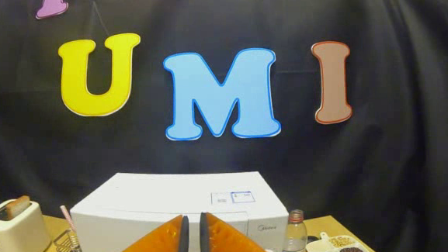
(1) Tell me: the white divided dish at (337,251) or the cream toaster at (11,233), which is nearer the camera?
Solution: the cream toaster
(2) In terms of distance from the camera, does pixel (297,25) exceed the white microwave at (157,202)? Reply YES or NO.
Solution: YES
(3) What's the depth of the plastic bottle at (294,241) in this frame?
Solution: approximately 43.6 centimeters
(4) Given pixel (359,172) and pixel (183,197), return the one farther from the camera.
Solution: pixel (359,172)
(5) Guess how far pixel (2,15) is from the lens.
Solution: approximately 68.8 centimeters
